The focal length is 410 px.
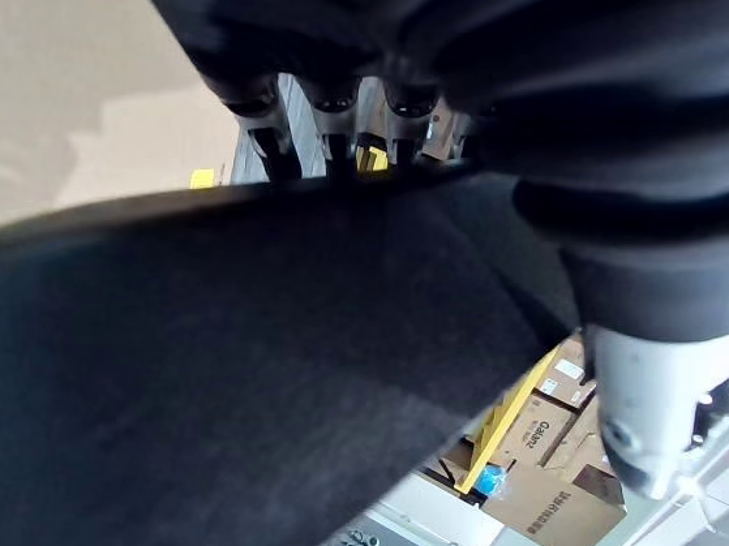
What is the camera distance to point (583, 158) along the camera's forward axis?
9.4cm

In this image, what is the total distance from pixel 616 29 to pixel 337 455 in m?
0.10

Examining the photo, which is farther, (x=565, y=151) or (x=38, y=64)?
(x=38, y=64)

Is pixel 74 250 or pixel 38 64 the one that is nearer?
pixel 74 250

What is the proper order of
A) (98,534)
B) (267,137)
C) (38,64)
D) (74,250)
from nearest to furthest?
(98,534), (74,250), (267,137), (38,64)

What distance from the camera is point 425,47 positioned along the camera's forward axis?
0.07 metres

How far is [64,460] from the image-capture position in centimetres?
6.6

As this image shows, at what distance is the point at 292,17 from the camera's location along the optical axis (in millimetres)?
76

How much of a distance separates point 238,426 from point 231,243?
1.65 inches

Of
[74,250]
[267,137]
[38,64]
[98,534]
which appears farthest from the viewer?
[38,64]

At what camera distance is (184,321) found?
8.8cm

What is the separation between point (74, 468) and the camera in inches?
2.60

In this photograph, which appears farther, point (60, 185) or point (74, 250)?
point (60, 185)

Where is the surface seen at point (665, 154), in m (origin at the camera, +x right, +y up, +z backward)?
(0.064, 0.025, -0.086)

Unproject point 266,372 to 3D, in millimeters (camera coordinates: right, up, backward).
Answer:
(-25, -25, -104)

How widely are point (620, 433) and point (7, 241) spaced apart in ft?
0.63

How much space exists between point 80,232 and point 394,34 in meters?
0.07

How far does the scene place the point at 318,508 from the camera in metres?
0.10

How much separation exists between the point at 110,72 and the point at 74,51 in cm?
2.8

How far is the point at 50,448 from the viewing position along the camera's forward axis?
0.07 metres

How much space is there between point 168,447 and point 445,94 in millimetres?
84

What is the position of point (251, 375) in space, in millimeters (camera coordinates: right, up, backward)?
(-27, -25, -97)

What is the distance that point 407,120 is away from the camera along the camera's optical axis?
0.13 m
